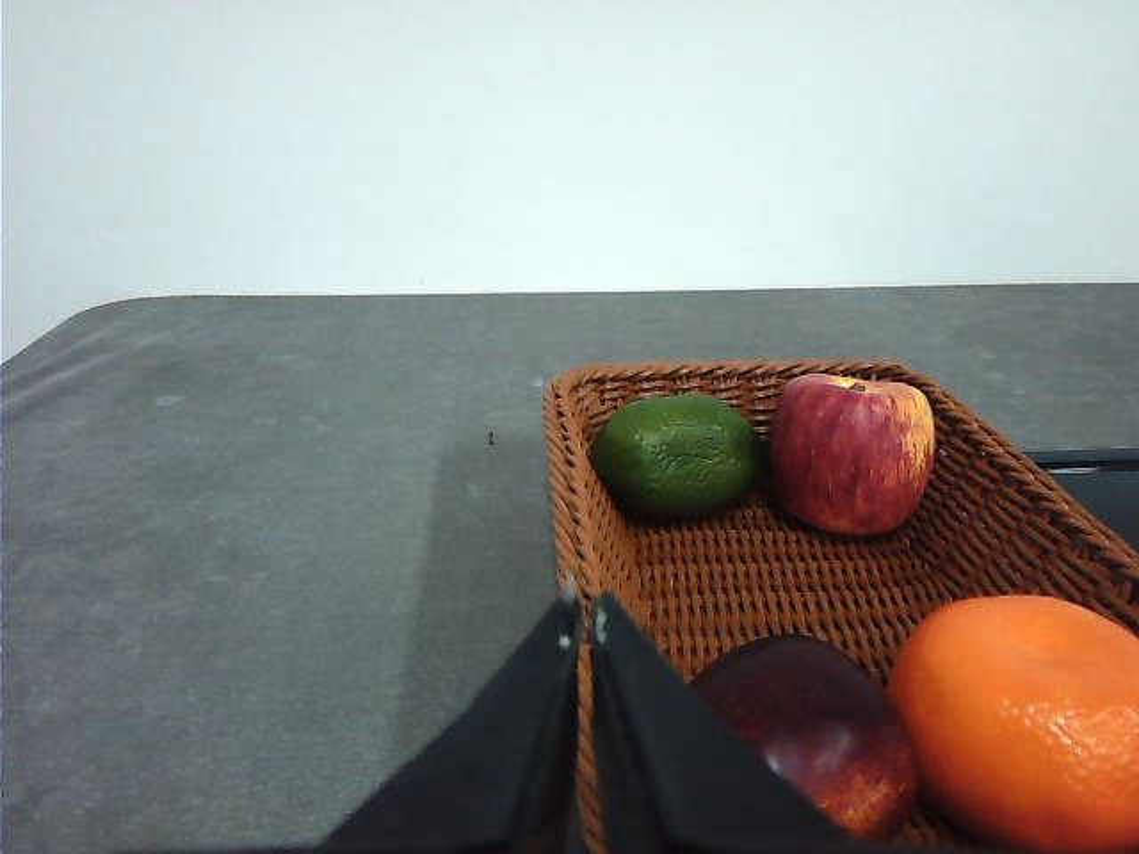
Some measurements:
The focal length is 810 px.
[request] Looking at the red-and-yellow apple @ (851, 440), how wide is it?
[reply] 0.068 m.
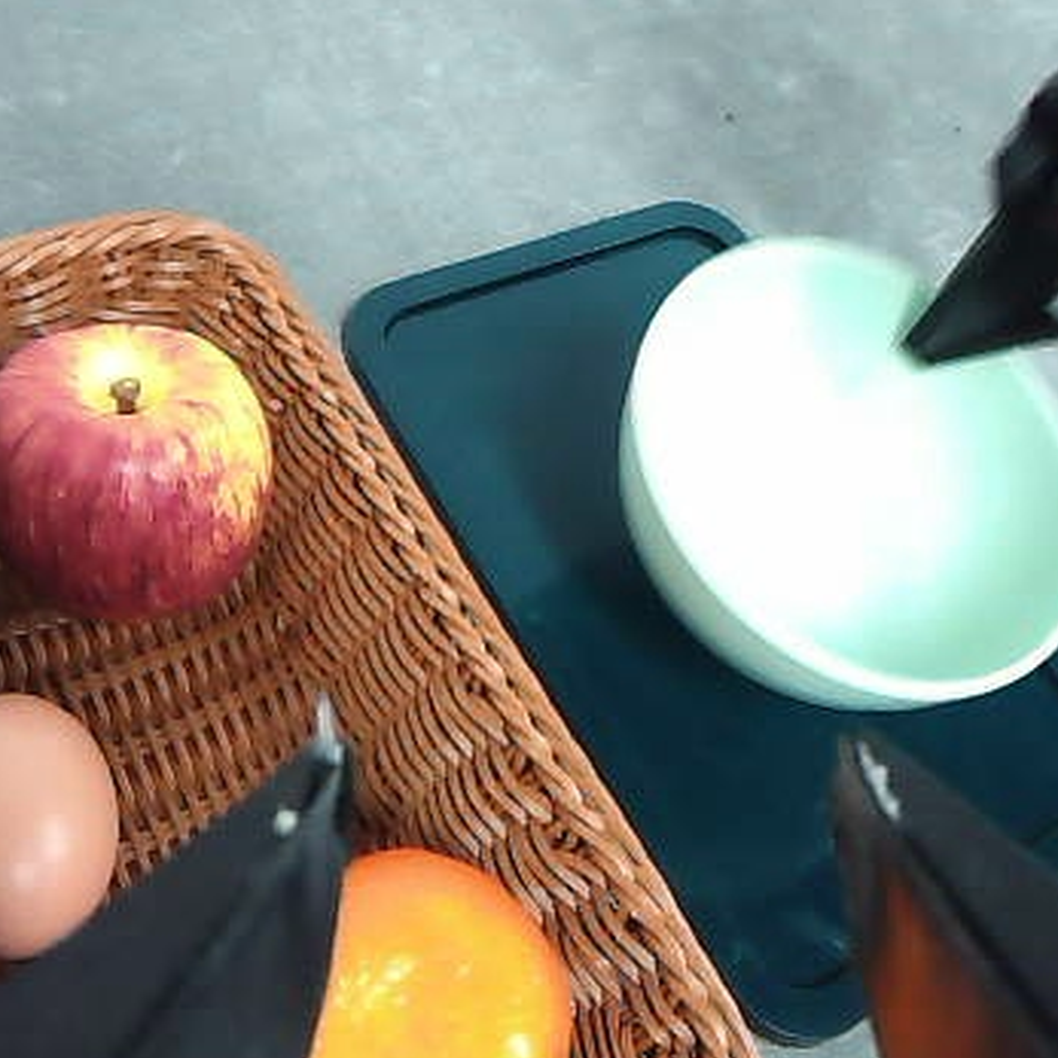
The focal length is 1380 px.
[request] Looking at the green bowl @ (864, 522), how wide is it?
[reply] 0.142 m.
